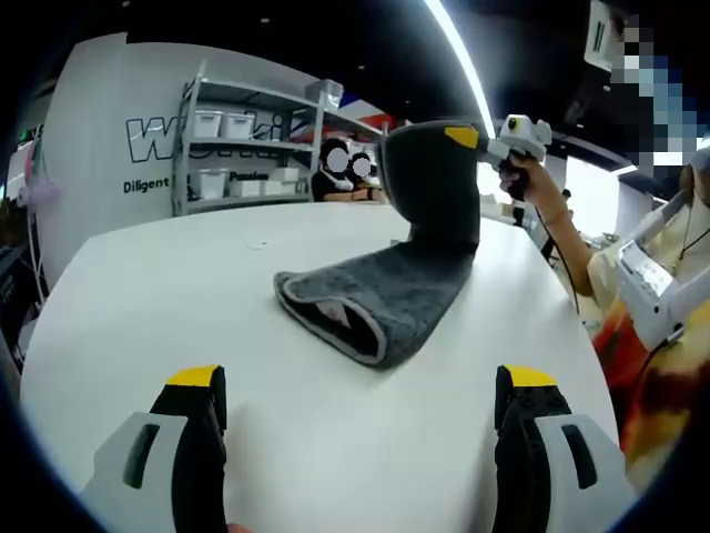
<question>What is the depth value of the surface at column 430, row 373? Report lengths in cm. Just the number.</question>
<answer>16.7</answer>
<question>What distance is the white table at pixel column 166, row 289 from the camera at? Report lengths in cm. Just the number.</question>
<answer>23.2</answer>
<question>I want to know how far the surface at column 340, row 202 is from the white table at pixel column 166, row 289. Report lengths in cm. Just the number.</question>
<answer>130.3</answer>
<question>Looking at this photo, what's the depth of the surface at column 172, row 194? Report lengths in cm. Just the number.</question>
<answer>177.5</answer>
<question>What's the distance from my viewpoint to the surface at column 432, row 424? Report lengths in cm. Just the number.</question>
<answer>12.1</answer>
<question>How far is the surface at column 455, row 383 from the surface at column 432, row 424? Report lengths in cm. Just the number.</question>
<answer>4.6</answer>
